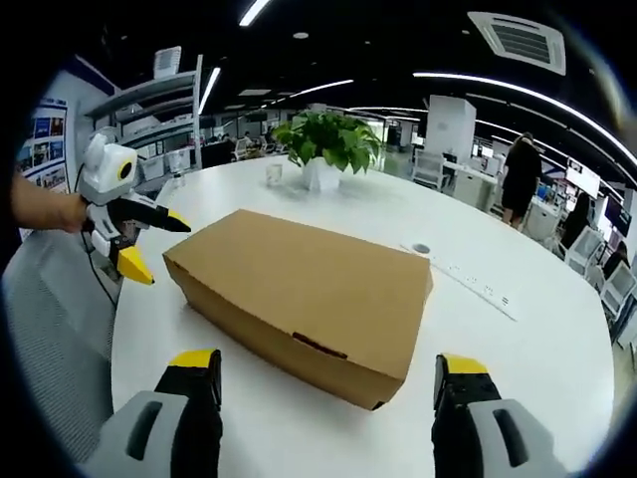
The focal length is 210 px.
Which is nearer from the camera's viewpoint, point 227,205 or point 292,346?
point 292,346

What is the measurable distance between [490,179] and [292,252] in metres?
3.220

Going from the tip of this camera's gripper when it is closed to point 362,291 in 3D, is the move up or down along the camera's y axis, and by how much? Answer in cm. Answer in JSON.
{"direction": "up", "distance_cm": 2.6}

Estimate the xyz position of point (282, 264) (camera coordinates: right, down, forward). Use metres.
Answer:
(-0.045, 0.008, 0.205)

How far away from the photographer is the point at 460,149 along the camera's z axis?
3.905m

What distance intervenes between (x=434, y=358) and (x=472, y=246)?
374mm

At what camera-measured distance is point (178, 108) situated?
2.222 meters

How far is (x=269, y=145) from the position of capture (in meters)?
5.318

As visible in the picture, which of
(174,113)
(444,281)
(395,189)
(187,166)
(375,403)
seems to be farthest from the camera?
(174,113)

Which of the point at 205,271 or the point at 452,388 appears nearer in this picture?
the point at 452,388

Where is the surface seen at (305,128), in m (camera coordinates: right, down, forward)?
(-0.069, -0.393, 0.560)

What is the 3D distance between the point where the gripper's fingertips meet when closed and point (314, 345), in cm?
2.1

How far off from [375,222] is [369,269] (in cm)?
34.8

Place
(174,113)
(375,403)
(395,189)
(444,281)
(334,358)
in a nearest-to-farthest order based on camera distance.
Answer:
(334,358) → (375,403) → (444,281) → (395,189) → (174,113)

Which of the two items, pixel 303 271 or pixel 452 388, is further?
pixel 303 271

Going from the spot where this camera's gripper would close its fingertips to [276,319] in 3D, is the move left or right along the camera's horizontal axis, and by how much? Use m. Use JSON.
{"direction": "left", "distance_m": 0.049}

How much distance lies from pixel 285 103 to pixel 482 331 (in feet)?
23.768

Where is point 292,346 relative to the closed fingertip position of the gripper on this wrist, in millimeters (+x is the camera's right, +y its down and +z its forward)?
(-38, 12, 19)

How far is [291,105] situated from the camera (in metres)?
5.353

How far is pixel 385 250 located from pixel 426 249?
241mm

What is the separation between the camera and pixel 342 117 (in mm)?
578

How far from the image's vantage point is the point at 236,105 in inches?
186.87

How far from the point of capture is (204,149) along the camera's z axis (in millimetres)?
2146

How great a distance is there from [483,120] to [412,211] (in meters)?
6.501

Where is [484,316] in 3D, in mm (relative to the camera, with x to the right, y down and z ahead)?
(253, 96, 261)

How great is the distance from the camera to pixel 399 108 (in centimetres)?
467.9

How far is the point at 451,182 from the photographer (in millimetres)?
2808
